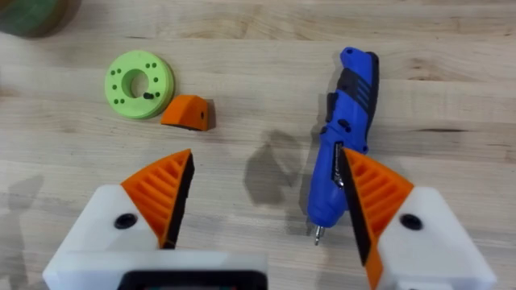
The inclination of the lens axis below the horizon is 81 deg.
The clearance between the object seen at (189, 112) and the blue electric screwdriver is 5.3 in.
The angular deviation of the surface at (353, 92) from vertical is 86 deg.
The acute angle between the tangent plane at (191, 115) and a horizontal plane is 89 deg.
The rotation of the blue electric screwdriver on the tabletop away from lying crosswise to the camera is 79 deg.
